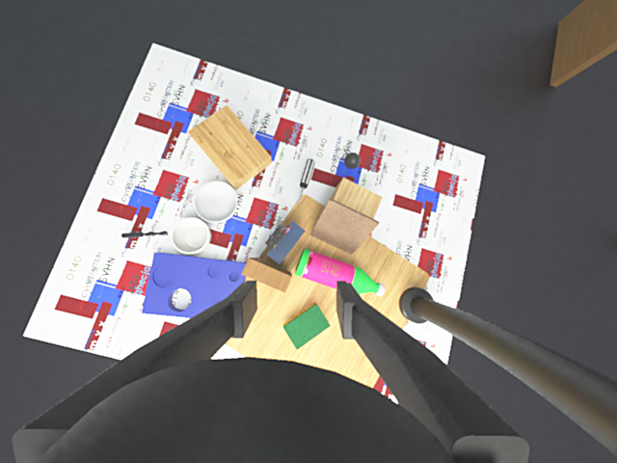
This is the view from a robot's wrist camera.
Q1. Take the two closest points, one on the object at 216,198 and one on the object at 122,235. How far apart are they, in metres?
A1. About 0.09 m.

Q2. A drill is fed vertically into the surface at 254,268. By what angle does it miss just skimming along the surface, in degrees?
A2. About 90 deg.

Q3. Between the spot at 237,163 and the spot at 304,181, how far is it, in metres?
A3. About 0.17 m.

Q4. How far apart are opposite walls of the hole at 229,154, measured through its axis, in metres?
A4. About 0.02 m.

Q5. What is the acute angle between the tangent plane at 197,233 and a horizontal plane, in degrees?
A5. About 0 deg.

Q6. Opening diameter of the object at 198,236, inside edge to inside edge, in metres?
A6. About 0.08 m.

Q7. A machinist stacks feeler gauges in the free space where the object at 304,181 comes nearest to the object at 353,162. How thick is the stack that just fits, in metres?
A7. About 0.08 m.

